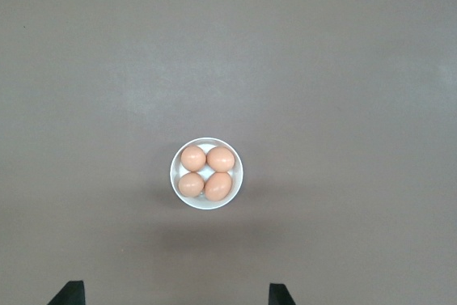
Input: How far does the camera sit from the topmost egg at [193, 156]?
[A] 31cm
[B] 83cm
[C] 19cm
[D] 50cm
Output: D
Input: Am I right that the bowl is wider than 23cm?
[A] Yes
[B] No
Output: B
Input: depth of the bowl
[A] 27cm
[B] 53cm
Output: B
